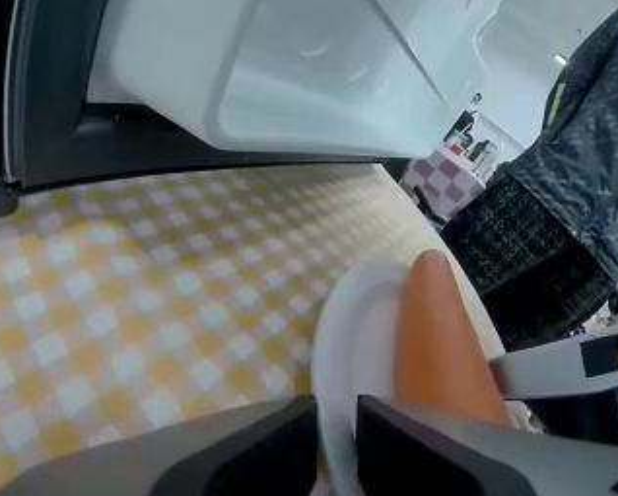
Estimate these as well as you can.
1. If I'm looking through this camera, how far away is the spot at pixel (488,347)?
21.4 cm
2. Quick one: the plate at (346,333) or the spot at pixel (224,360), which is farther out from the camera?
The plate at (346,333)
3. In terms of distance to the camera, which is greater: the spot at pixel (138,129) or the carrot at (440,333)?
The carrot at (440,333)
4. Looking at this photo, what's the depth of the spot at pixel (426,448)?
6.4 cm
